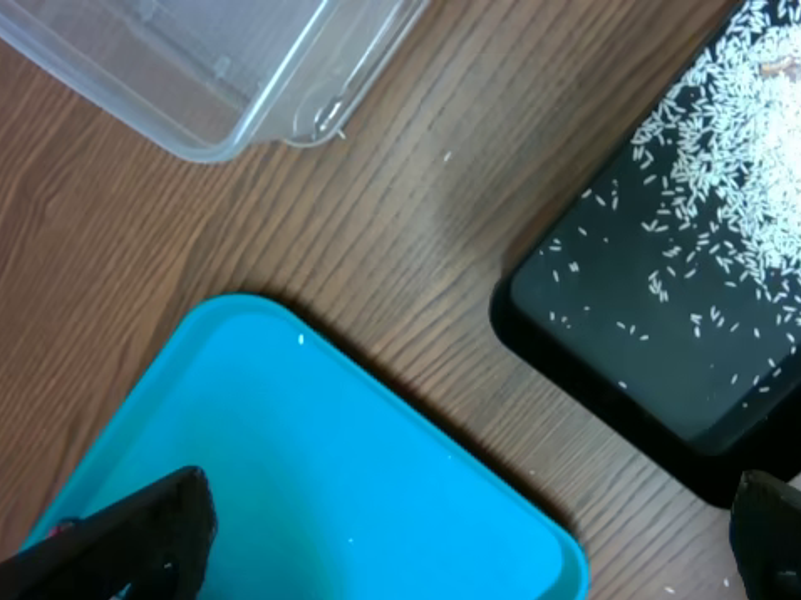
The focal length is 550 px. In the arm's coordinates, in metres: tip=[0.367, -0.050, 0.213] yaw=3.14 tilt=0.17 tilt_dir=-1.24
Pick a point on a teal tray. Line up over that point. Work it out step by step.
Teal tray: at (367, 517)
Spot straight below the gripper: (493, 256)
Offset right in the picture ≈ -0.081 m
Offset up in the picture ≈ -0.175 m
Picture right, in the arm's axes = (cos(yaw), sin(yaw)) = (cos(3.14), sin(3.14)) = (-1.000, 0.002)
Picture up, in the arm's axes = (-sin(yaw), cos(yaw)) = (-0.002, -1.000)
Move = offset right × picture right + offset up × picture up = -0.081 × (-1.000, 0.002) + (-0.175) × (-0.002, -1.000) = (0.081, 0.175) m
Target = tip + move = (0.367, -0.050) + (0.081, 0.175) = (0.448, 0.125) m
Length of the move = √(0.081² + 0.175²) = 0.193 m
Lined up already (within 0.02 m)? 0.193 ≥ 0.02, so no
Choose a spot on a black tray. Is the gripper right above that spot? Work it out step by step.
Black tray: at (781, 424)
Spot straight below the gripper: (493, 256)
Offset right in the picture ≈ 0.167 m
Offset up in the picture ≈ -0.094 m
Picture right, in the arm's axes = (cos(yaw), sin(yaw)) = (cos(3.14), sin(3.14)) = (-1.000, 0.002)
Picture up, in the arm's axes = (-sin(yaw), cos(yaw)) = (-0.002, -1.000)
Move = offset right × picture right + offset up × picture up = 0.167 × (-1.000, 0.002) + (-0.094) × (-0.002, -1.000) = (-0.167, 0.094) m
Target = tip + move = (0.367, -0.050) + (-0.167, 0.094) = (0.200, 0.044) m
Length of the move = √((-0.167)² + 0.094²) = 0.192 m
Lined up (within 0.02 m)? 0.192 ≥ 0.02, so no
